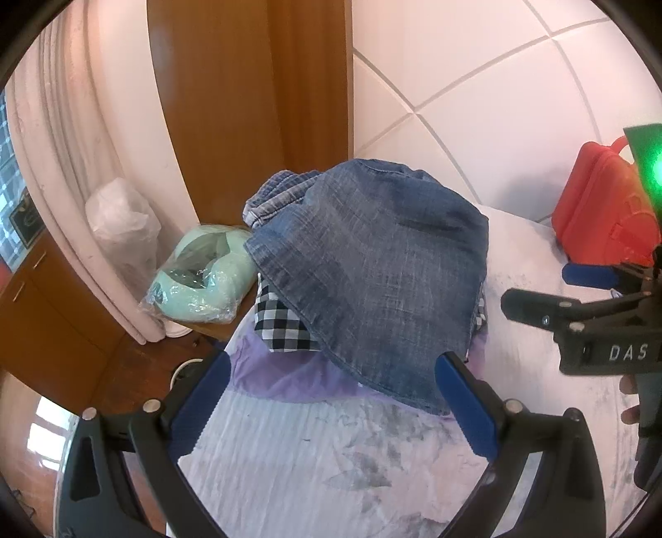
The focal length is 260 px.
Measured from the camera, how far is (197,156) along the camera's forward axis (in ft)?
1.482

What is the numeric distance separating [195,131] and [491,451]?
23.58 inches

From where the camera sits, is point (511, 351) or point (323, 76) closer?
point (511, 351)

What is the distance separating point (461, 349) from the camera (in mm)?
171

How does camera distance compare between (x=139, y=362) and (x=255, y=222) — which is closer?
(x=255, y=222)

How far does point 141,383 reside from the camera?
892 mm

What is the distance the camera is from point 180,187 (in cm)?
68.6

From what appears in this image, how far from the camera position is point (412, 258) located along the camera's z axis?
21.1 centimetres

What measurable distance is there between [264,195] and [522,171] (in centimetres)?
57.4

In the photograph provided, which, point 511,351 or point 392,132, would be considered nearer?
point 511,351

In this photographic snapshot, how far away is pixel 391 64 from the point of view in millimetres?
364

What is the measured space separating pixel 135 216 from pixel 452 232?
855 mm

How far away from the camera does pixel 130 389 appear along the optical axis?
2.818ft

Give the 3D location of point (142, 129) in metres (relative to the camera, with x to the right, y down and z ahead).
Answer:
(-0.622, -0.498, 0.561)

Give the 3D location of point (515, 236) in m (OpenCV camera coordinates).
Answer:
(0.312, -0.073, 0.348)

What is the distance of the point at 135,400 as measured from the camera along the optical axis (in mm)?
833

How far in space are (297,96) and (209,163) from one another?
0.239 m
